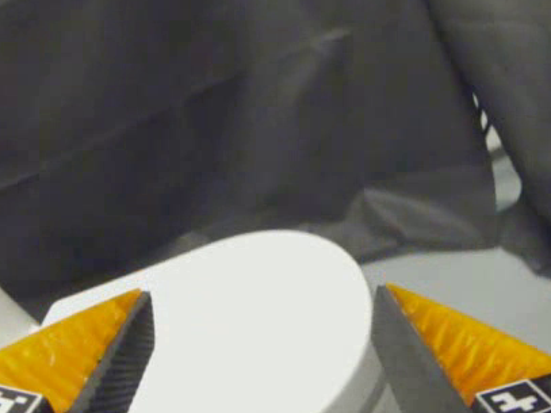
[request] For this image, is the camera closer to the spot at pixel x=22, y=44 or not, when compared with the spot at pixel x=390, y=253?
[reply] Yes.
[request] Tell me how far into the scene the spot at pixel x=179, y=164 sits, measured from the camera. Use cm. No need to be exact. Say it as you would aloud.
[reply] One hundred six centimetres.
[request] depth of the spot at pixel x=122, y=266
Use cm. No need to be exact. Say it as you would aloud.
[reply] One hundred nineteen centimetres.
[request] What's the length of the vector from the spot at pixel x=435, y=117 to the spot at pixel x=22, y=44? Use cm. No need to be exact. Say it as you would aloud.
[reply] Ninety-eight centimetres.
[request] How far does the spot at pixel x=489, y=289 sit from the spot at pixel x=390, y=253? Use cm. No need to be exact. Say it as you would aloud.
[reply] Thirty-one centimetres.
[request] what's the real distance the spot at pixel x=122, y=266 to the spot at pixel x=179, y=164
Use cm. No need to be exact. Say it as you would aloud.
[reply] Forty centimetres.
